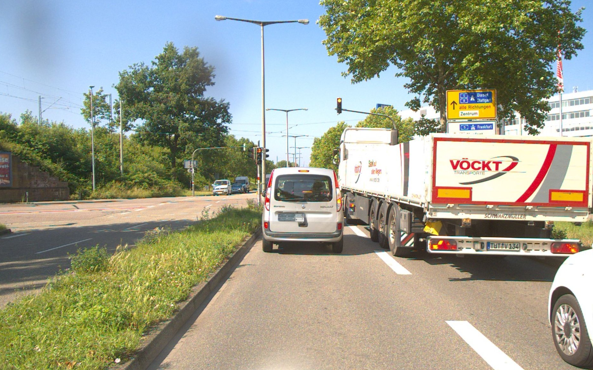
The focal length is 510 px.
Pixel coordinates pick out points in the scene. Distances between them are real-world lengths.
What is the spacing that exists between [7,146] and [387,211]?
43.5m

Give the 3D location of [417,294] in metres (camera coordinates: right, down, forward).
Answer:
(1.64, 1.42, 6.99)

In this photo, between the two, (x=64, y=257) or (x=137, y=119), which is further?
(x=137, y=119)

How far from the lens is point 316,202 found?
10.7 meters

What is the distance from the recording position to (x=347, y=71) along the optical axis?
2334 cm

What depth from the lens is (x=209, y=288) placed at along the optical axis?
22.3 feet

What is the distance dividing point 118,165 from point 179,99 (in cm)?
2618

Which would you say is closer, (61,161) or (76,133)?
(61,161)

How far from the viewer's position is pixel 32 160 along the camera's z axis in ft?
151

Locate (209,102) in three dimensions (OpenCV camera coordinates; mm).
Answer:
(-13229, -12005, 78350)

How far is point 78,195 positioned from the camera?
157 feet

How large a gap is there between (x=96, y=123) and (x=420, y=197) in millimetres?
58664

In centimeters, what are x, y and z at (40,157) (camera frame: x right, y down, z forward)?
(-2385, -246, 4841)

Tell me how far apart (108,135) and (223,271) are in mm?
68130

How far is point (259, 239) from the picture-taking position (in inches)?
538

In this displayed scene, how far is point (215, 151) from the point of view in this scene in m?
76.7

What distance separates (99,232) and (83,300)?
42.4 feet

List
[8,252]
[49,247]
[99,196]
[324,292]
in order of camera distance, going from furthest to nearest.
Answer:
[99,196], [49,247], [8,252], [324,292]

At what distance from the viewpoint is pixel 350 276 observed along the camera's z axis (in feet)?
27.2

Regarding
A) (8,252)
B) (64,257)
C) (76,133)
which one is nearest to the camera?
(64,257)

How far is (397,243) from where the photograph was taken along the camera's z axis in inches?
412

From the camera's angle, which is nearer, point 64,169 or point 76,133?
point 64,169

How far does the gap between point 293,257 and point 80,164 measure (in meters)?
45.4
